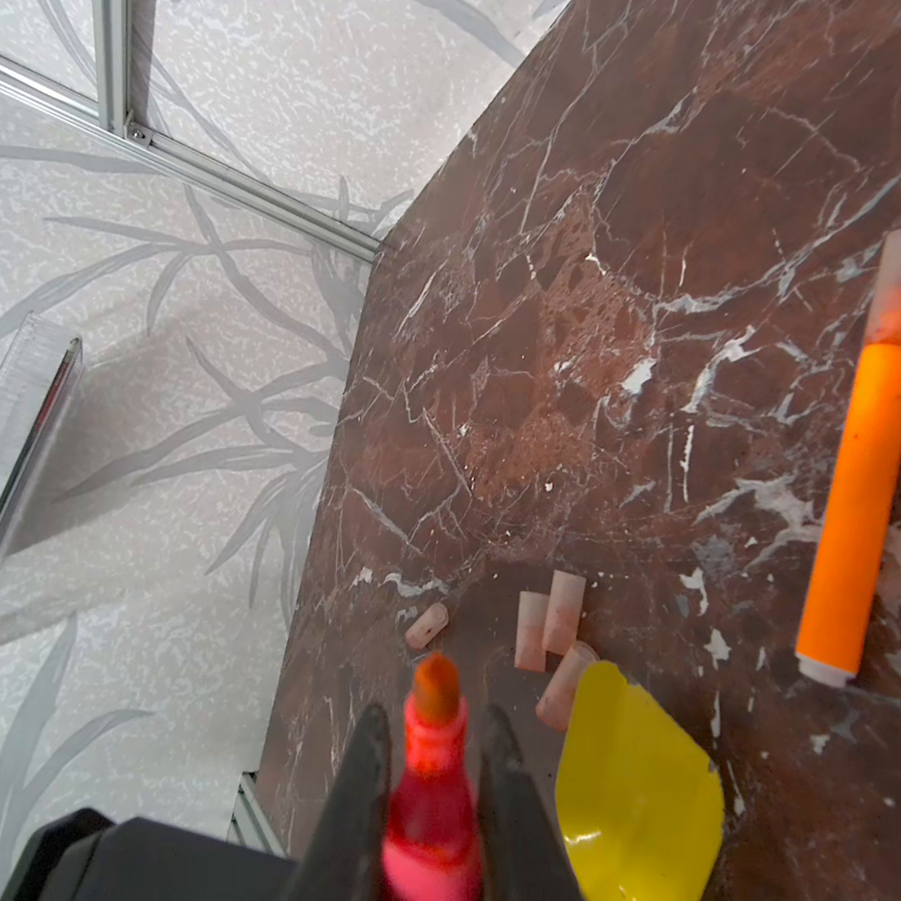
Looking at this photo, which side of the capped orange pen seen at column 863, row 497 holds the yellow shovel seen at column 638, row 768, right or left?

Left

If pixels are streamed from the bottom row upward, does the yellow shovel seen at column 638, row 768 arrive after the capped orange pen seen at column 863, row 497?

No

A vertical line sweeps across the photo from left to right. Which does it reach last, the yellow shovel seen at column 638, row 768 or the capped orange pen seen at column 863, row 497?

The capped orange pen

